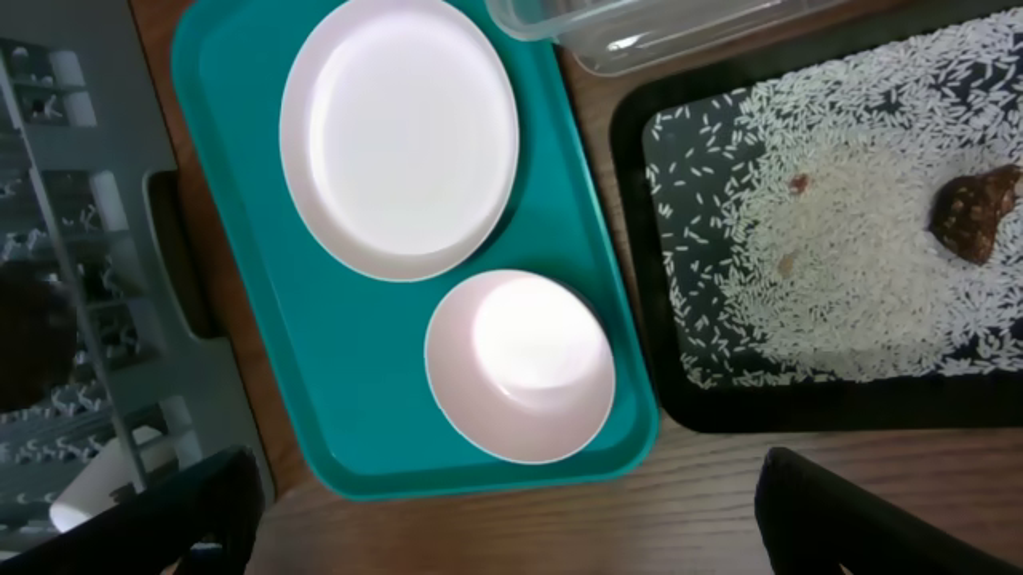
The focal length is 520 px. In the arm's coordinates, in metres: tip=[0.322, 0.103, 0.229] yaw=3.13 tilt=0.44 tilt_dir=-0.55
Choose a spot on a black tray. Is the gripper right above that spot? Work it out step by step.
Black tray: pixel (967, 400)
Going straight down, the gripper lands at: (656, 269)
Offset right in the image ≈ 0.155 m
Offset up in the image ≈ -0.053 m
Image right, in the arm's axes = (cos(yaw), sin(yaw)) = (cos(3.13), sin(3.13)) = (-1.000, 0.012)
Image up, in the arm's axes = (-sin(yaw), cos(yaw)) = (-0.012, -1.000)
Move = offset right × image right + offset up × image up = 0.155 × (-1.000, 0.012) + (-0.053) × (-0.012, -1.000) = (-0.154, 0.055) m
Target = tip + move = (0.322, 0.103) + (-0.154, 0.055) = (0.168, 0.158) m
Length of the move = √((-0.154)² + 0.055²) = 0.164 m
Lined up (within 0.02 m)? 0.164 ≥ 0.02, so no
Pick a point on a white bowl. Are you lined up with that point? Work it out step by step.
White bowl: pixel (520, 361)
Going straight down, the gripper lands at: (656, 269)
Offset right in the image ≈ -0.086 m
Offset up in the image ≈ -0.071 m
Image right, in the arm's axes = (cos(yaw), sin(yaw)) = (cos(3.13), sin(3.13)) = (-1.000, 0.012)
Image up, in the arm's axes = (-sin(yaw), cos(yaw)) = (-0.012, -1.000)
Move = offset right × image right + offset up × image up = -0.086 × (-1.000, 0.012) + (-0.071) × (-0.012, -1.000) = (0.087, 0.070) m
Target = tip + move = (0.322, 0.103) + (0.087, 0.070) = (0.409, 0.173) m
Length of the move = √(0.087² + 0.070²) = 0.112 m
Lined up (within 0.02 m)? 0.112 ≥ 0.02, so no
